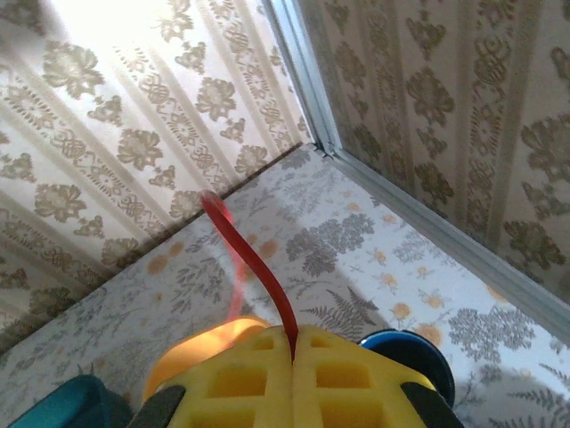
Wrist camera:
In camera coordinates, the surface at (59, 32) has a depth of 16.1 in.
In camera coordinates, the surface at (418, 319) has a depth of 15.2 in.
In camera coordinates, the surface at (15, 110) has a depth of 16.8 in.
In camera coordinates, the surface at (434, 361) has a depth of 11.2 in.
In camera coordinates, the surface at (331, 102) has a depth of 23.4 in.
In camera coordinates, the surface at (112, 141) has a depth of 19.8 in.
